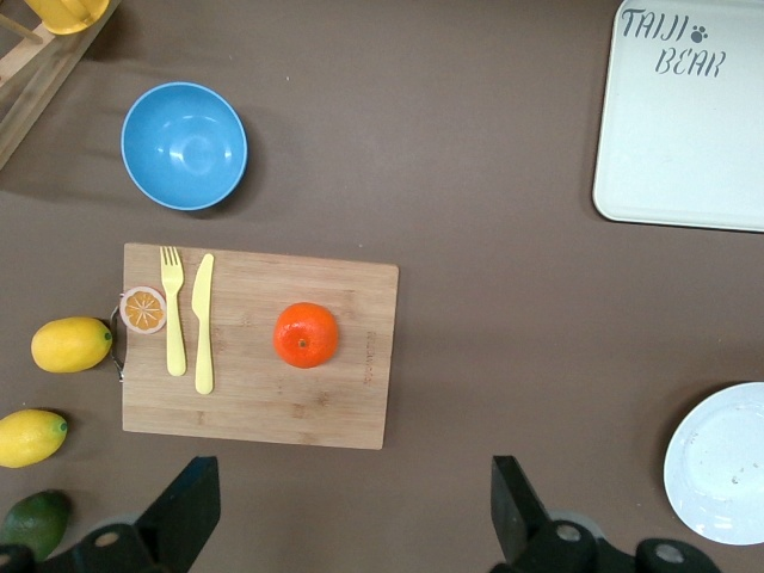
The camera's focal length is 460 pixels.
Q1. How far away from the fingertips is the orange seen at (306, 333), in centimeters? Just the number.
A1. 35.7

